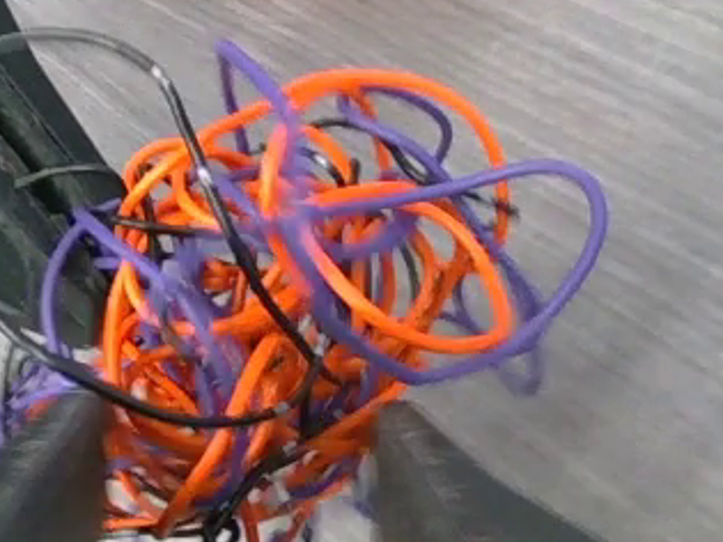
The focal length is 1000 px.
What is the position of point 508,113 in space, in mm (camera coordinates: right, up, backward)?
(38, 41, -267)

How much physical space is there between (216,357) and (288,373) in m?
0.010

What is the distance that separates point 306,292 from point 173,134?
0.625 feet

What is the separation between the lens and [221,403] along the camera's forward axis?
135mm

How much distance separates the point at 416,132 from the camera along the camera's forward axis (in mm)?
276

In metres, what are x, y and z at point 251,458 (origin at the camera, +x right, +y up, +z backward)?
(-0.015, -0.026, -0.135)

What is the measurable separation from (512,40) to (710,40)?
0.163 feet

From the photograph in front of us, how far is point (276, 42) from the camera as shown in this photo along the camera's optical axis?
1.011 feet

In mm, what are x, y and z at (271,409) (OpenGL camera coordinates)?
(-12, -19, -132)

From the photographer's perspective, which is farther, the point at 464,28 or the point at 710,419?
the point at 464,28

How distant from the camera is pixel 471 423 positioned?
23.7cm

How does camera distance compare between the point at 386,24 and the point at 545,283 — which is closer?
the point at 545,283

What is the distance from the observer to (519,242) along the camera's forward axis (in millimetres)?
251

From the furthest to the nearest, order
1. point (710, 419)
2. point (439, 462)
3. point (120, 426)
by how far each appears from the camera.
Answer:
1. point (710, 419)
2. point (120, 426)
3. point (439, 462)

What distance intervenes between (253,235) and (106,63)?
21.9 cm

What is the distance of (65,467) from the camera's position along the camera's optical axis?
110mm

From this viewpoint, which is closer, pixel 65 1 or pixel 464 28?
pixel 464 28

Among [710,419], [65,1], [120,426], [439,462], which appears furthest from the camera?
[65,1]

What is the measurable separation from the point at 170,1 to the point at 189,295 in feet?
0.731

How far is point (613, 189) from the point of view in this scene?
248 mm

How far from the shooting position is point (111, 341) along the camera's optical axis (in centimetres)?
14.2

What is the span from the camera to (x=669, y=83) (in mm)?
253
